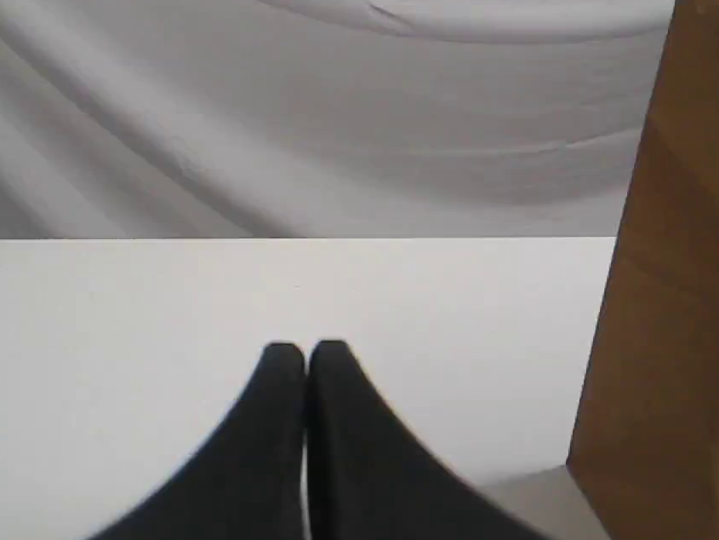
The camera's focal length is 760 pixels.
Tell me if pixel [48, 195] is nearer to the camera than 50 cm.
no

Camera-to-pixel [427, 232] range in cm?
135.7

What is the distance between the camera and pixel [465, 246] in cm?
71.6

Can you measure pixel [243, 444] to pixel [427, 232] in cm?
128.1

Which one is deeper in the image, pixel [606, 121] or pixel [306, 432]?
pixel [606, 121]

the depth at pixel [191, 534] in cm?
6.6

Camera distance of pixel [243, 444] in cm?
8.5

